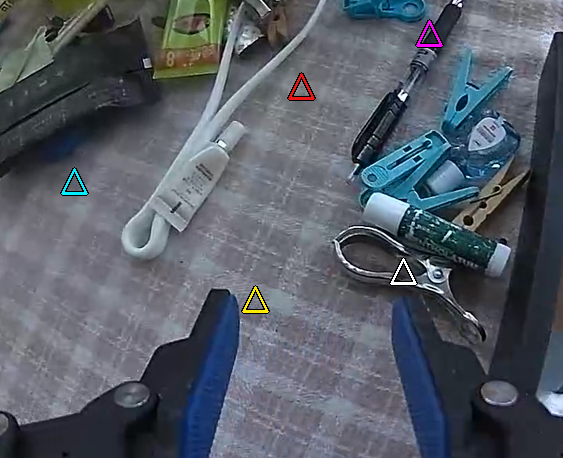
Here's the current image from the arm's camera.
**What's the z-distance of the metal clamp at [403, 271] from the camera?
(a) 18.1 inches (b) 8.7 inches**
(b) 8.7 inches

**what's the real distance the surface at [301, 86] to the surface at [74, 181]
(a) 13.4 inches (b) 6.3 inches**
(b) 6.3 inches

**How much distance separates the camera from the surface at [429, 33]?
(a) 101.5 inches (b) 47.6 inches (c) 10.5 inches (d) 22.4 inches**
(c) 10.5 inches

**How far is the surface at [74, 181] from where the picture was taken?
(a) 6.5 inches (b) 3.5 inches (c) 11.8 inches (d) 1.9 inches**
(c) 11.8 inches

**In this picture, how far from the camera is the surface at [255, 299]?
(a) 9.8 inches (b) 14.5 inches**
(a) 9.8 inches

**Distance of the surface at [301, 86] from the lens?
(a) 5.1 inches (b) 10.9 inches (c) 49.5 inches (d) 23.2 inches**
(b) 10.9 inches

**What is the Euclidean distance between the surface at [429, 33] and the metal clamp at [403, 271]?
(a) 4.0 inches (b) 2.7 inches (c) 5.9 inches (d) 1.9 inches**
(c) 5.9 inches

